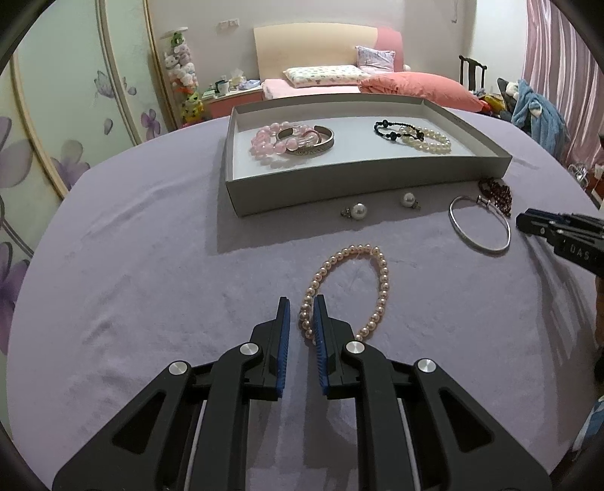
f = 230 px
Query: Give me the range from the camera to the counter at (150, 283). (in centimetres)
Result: 14.0
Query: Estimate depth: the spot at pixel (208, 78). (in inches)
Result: 61.1
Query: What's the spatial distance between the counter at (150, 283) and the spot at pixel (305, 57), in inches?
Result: 87.1
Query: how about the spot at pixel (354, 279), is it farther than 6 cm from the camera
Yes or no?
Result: yes
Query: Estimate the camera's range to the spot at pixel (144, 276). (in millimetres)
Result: 144
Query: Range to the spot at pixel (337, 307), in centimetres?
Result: 12.6
